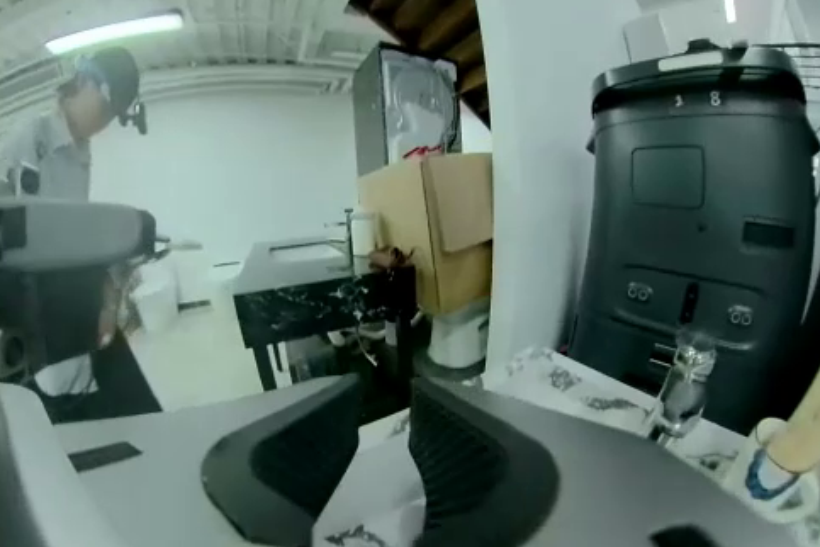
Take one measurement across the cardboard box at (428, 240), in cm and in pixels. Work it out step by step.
Physical span: about 43.8 cm
Edges: (424, 159), (432, 312)
Span in the image = sqrt((432 - 424)^2 + (312 - 159)^2) = 153 px
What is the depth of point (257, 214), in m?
2.588
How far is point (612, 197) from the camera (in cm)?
48.2
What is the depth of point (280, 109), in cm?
252.0
